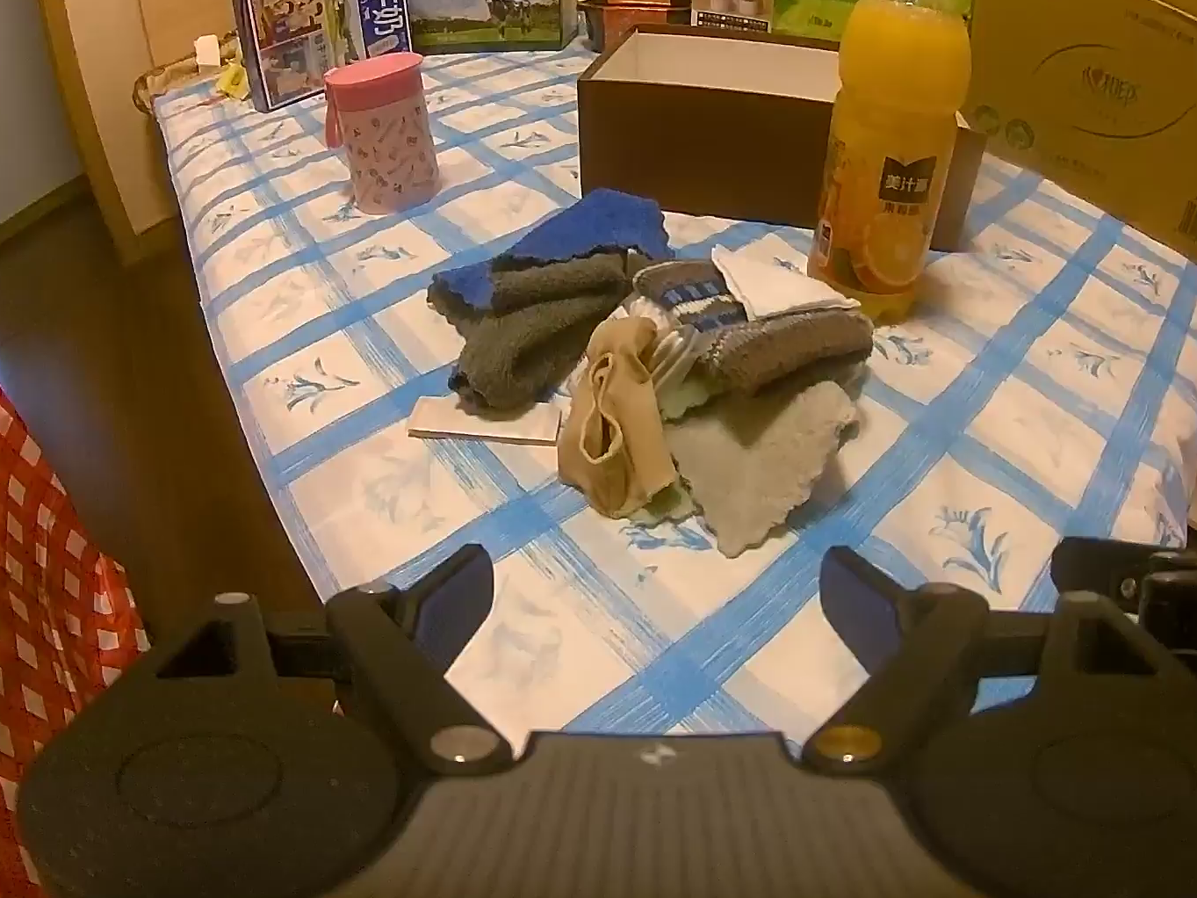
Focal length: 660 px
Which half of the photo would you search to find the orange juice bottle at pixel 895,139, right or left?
right
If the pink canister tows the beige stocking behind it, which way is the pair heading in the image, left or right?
left
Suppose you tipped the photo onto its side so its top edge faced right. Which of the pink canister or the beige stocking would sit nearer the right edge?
the pink canister
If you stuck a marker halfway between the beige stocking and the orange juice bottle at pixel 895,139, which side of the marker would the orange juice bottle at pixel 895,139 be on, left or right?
right
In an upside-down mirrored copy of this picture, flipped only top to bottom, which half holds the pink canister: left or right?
left
